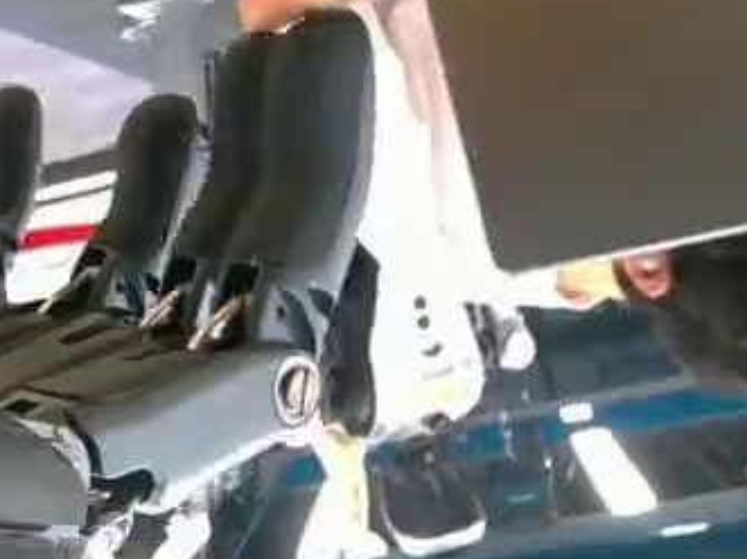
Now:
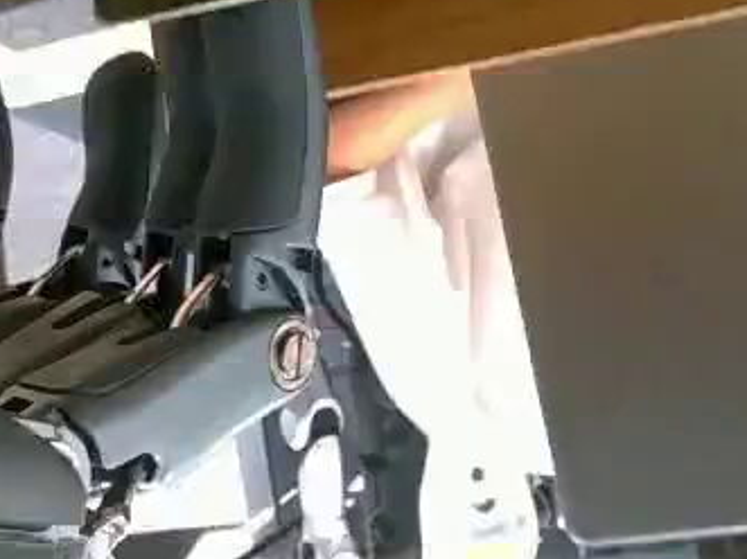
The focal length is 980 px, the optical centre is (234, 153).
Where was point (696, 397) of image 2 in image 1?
[603, 141]
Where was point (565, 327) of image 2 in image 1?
[485, 92]
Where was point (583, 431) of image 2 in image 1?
[504, 180]
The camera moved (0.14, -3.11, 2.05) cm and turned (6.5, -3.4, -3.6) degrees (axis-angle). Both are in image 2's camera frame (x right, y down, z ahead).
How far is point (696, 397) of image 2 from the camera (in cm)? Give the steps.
In image 1: (603, 141)
Lens distortion: small
With the camera's turn undone = (603, 141) rotated by (-6.5, 3.4, 3.6) degrees = (670, 279)
Shift in y = 279 - 397 = -118 px
Pixels from centre = 279 - 153 = 126 px
Depth = (focal length × move down - pixels from centre × move ahead) / shift = (980 × (-3.11) - 126 × 2.05) / (-118) = (-3047.8 - 258.3) / (-118) = -3306.1 / (-118) = 28.0 cm
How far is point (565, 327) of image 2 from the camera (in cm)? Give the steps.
In image 1: (485, 92)
Lens distortion: small
With the camera's turn undone = (485, 92) rotated by (-6.5, 3.4, 3.6) degrees = (548, 221)
Shift in y = 221 - 327 = -106 px
Pixels from centre = 221 - 153 = 68 px
Depth = (focal length × move down - pixels from centre × move ahead) / shift = (980 × (-3.11) - 68 × 2.05) / (-106) = (-3047.8 - 139.4) / (-106) = -3187.2 / (-106) = 30.1 cm
